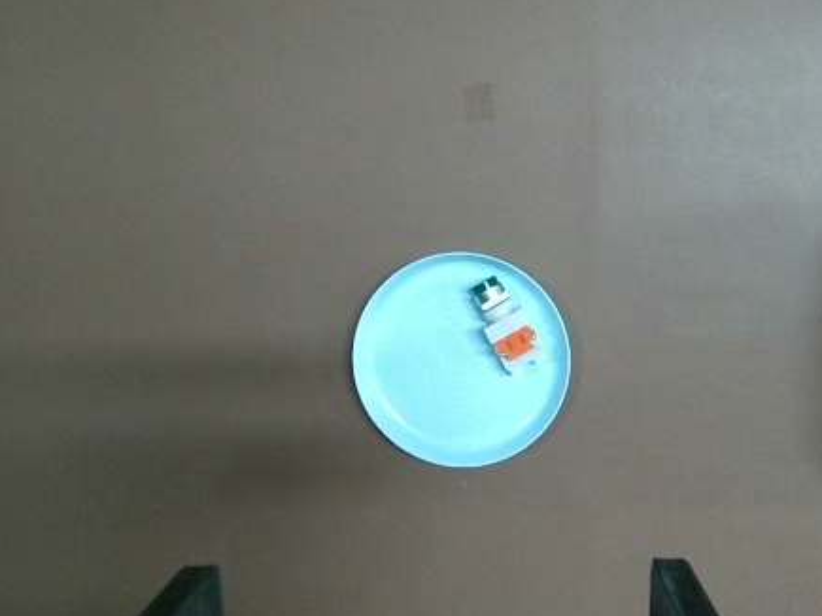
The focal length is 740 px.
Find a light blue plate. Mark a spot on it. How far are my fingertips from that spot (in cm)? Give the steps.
Where the fingertips would meet: pixel (443, 577), depth ≈ 16.4 cm
Light blue plate: pixel (437, 392), depth ≈ 63.0 cm
Forward = object depth - fingertip depth = 63.0 - 16.4 = 46.6 cm
Right of the fingertips ≈ -3.4 cm
Down from the fingertips ≈ 1.6 cm
Straight-line distance = sqrt(forward^2 + right^2 + down^2) = sqrt(46.6^2 + (-3.4)^2 + 1.6^2) = 46.8 cm
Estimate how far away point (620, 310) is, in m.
0.616
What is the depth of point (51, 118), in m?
0.621
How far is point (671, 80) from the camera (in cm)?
59.1
